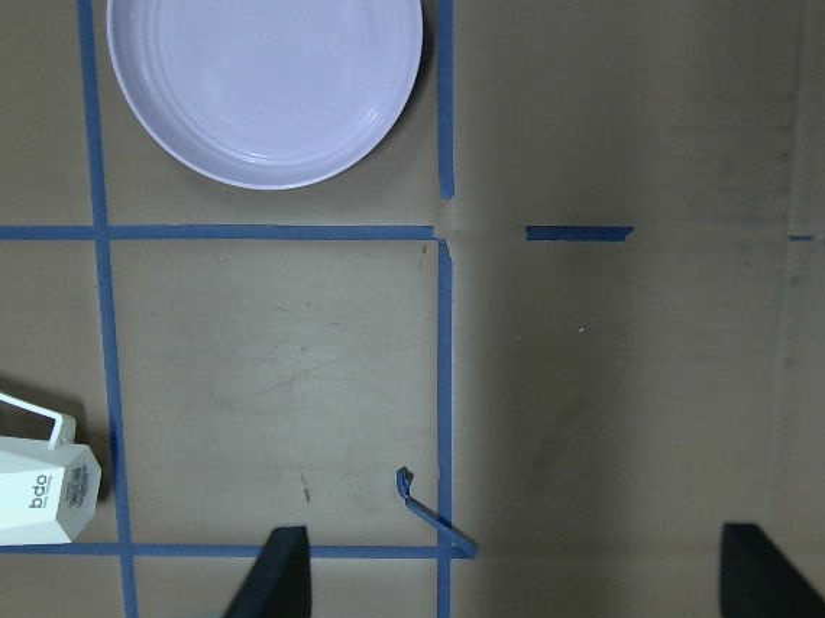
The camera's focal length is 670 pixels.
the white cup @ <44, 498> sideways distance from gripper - 28.7 cm left
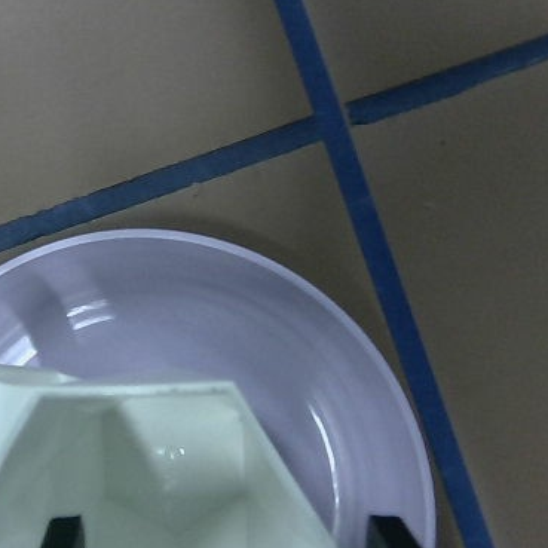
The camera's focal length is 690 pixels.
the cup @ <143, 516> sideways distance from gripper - 2.4 cm left
